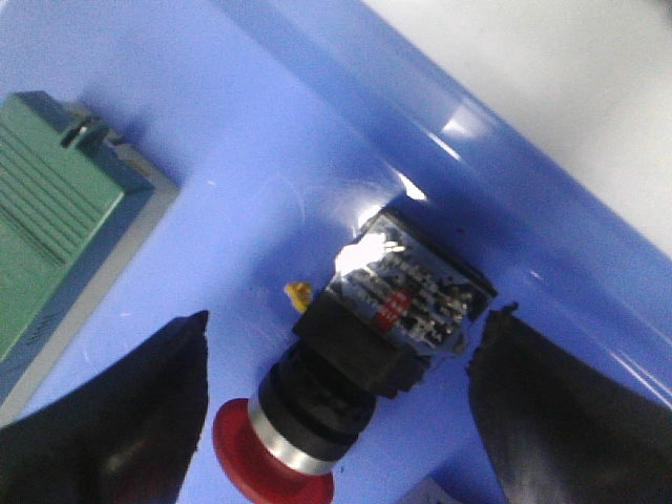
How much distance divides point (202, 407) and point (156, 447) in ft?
0.079

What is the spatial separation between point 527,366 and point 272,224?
0.087 meters

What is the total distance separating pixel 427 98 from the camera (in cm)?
11.8

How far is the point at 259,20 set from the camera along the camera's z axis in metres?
0.138

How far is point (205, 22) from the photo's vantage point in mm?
154

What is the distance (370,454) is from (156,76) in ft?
0.435

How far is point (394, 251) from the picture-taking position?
121 mm

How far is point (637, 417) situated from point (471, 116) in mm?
69

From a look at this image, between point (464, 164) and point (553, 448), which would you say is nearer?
point (553, 448)

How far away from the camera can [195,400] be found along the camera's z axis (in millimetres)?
108

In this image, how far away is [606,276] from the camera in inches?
4.50

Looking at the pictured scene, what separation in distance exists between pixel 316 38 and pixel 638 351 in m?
0.110

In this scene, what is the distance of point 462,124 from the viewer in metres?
0.117

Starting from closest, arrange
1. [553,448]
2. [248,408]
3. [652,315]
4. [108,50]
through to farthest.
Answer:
[553,448] < [652,315] < [248,408] < [108,50]

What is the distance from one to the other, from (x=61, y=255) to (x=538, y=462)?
0.123 meters

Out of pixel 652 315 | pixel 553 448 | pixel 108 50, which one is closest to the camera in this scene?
pixel 553 448

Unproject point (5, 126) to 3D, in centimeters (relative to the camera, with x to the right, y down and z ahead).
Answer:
(-8.7, -2.7, 13.7)

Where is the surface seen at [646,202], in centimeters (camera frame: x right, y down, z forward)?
(8.2, -0.7, 13.8)

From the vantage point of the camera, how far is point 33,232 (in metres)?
0.139

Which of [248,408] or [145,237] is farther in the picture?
[145,237]

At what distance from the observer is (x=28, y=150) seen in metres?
0.136

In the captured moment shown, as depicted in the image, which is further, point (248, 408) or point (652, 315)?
point (248, 408)

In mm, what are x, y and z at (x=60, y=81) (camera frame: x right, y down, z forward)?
(-88, -47, 165)
